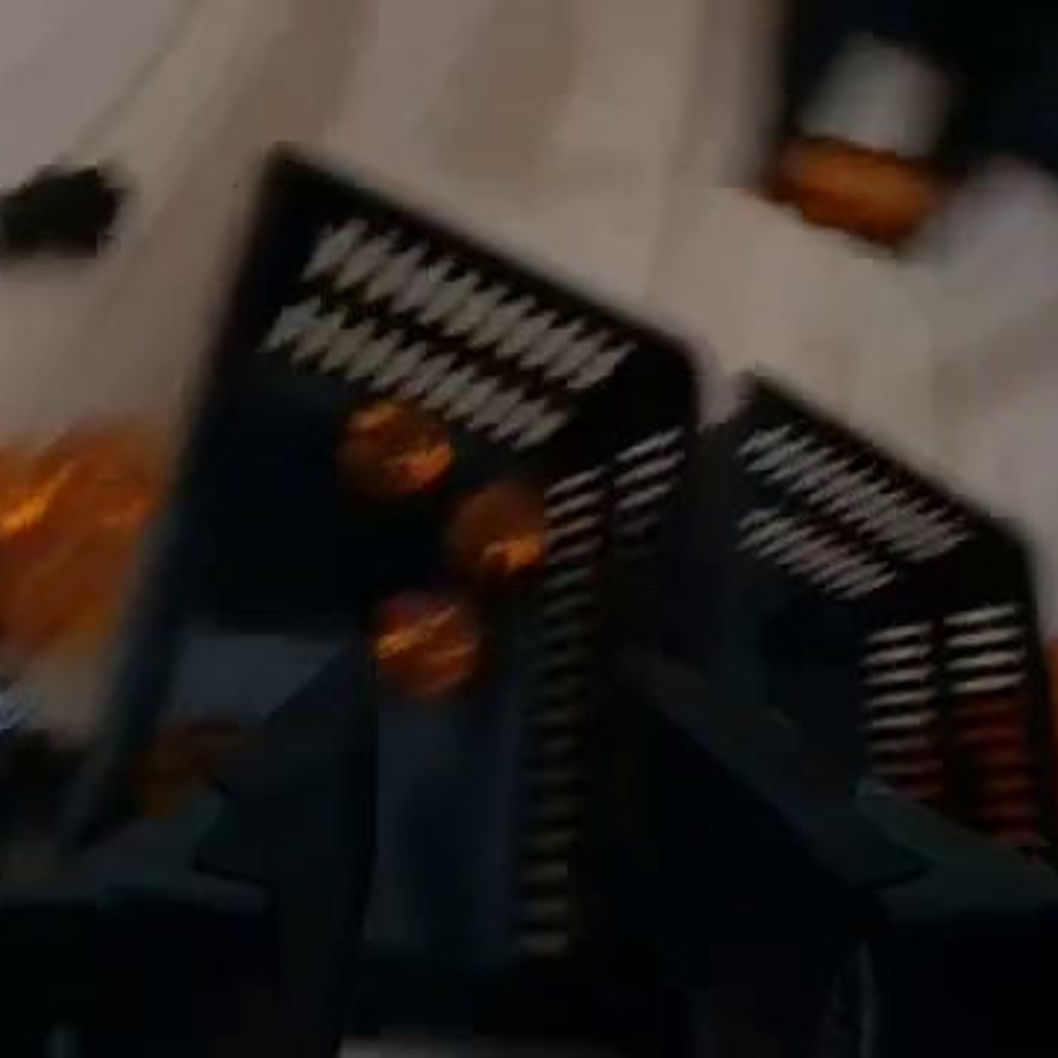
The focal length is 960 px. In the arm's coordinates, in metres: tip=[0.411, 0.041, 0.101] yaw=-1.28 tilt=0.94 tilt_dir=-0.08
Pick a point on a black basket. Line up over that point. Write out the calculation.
Black basket: pixel (880, 615)
Going straight down, the gripper lands at: (255, 855)
Error right in the picture ≈ 0.186 m
Error up in the picture ≈ 0.085 m
Picture right, in the arm's axes = (cos(yaw), sin(yaw)) = (cos(-1.28), sin(-1.28)) = (0.287, -0.958)
Picture up, in the arm's axes = (-sin(yaw), cos(yaw)) = (0.958, 0.287)
Move = error right × picture right + error up × picture up = 0.186 × (0.287, -0.958) + 0.085 × (0.958, 0.287) = (0.135, -0.154) m
Goal = tip + move = (0.411, 0.041) + (0.135, -0.154) = (0.546, -0.113) m
Distance to move = √(0.135² + (-0.154)²) = 0.205 m
Lined up before the move (within 0.02 m)? 0.205 ≥ 0.02, so no
